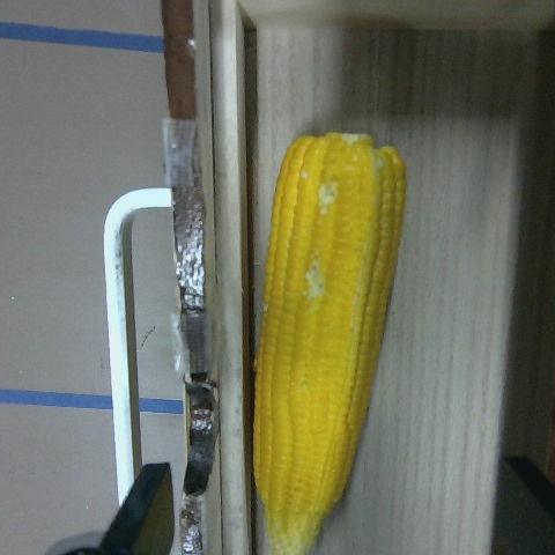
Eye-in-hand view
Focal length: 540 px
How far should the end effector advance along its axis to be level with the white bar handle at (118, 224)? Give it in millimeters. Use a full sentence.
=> The forward offset of the white bar handle at (118, 224) from the gripper's fingertips along the approach axis is 55 millimeters.
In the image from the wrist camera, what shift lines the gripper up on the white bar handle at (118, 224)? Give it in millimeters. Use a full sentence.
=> Lining up the fingers on the white bar handle at (118, 224) means moving them 79 millimeters left and 73 millimeters up.
